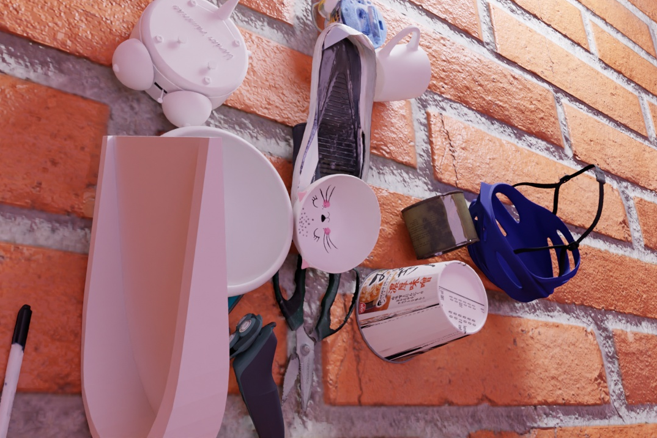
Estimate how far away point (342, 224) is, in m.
0.63
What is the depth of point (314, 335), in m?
0.65
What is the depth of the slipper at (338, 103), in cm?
71.3
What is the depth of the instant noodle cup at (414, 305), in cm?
68.8
